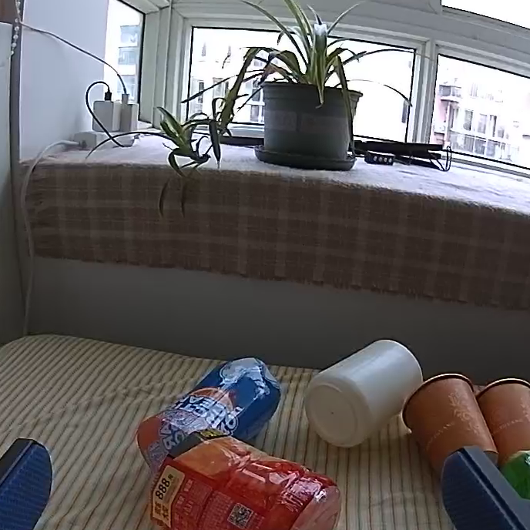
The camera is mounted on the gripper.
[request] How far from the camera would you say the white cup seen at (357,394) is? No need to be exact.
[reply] 37 cm
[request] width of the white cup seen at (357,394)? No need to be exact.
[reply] 6 cm
